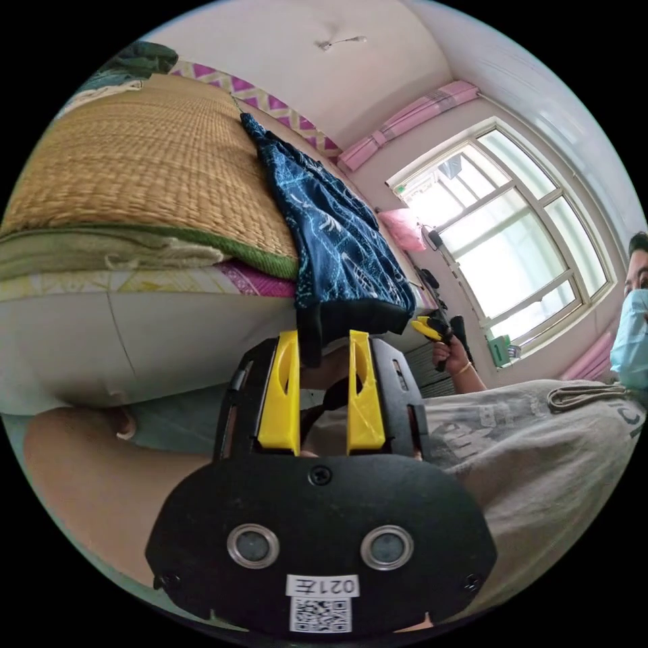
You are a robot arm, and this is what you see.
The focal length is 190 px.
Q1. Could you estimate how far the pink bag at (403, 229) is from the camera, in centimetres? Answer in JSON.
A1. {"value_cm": 150.9}

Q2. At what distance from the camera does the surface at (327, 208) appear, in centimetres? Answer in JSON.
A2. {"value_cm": 40.6}

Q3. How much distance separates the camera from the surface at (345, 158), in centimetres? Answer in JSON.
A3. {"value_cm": 222.8}

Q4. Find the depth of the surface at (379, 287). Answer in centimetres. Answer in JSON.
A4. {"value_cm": 50.0}

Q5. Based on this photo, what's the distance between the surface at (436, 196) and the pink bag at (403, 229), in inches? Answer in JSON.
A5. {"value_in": 53.4}

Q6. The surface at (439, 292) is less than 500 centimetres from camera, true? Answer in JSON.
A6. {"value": true}

